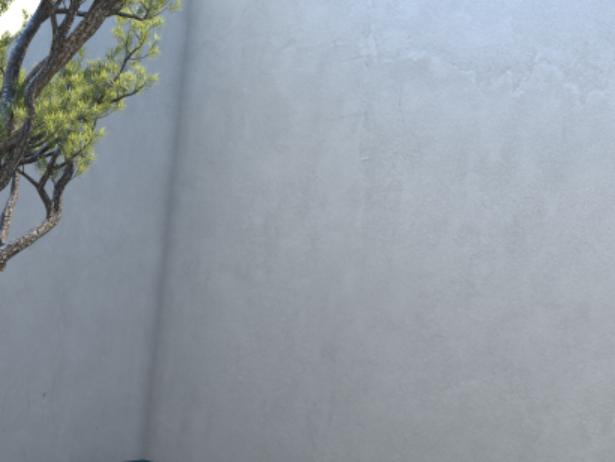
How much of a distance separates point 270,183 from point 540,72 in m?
1.40

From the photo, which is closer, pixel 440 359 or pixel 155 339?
pixel 440 359

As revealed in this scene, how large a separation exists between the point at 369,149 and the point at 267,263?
2.40 feet

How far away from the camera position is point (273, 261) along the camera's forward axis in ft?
19.9

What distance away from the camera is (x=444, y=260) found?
18.3 ft

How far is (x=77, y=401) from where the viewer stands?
6027mm

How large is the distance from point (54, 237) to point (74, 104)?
2519mm

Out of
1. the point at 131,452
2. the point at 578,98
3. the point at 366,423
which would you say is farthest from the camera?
the point at 131,452

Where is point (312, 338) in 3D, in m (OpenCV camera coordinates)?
(0.02, 0.48, 5.93)

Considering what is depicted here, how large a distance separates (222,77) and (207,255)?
2.80 ft

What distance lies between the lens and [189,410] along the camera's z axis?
20.6 feet

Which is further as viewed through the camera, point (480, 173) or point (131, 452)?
point (131, 452)

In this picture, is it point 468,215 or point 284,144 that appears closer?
point 468,215

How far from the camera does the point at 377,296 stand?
576 cm

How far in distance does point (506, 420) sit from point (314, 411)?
0.93m

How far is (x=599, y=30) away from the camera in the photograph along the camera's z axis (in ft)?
17.3

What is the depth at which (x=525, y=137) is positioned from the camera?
5413 millimetres

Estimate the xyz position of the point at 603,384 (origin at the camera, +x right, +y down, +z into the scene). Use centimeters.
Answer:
(115, 60, 515)

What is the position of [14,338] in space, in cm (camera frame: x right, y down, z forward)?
(-125, 46, 568)

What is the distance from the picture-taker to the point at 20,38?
3.45 metres

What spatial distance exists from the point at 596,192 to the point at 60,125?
261 cm

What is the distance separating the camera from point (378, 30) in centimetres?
585

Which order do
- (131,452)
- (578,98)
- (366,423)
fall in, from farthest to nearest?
(131,452), (366,423), (578,98)
